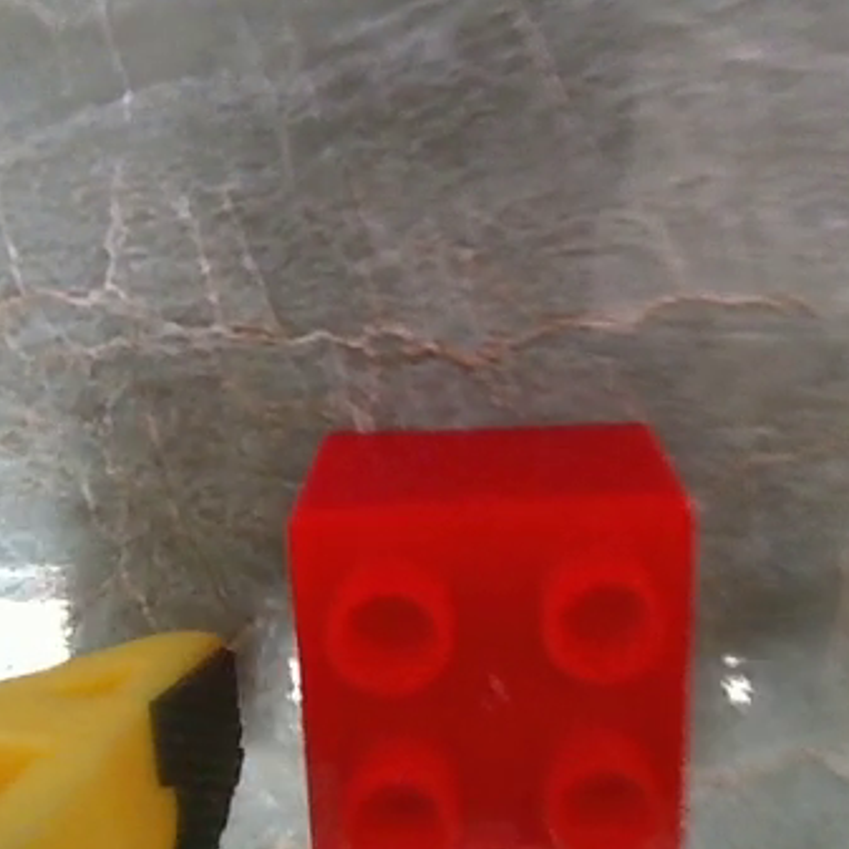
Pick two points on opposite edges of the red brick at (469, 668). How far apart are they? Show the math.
Actual size: about 3.1 cm
Edges: (300, 675), (690, 661)
Size in pixels = sqrt((690 - 300)^2 + (675 - 661)^2) = 390 px
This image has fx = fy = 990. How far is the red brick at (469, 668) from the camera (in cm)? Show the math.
Distance = focal length * actual size / size in pixels = 990 * 3.1 / 390 = 7.9 cm
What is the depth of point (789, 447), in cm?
9.7
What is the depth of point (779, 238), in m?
0.09
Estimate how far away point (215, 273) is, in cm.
8.9
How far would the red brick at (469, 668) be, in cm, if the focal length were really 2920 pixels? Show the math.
Distance = focal length * actual size / size in pixels = 2920 * 3.1 / 390 = 23.2 cm
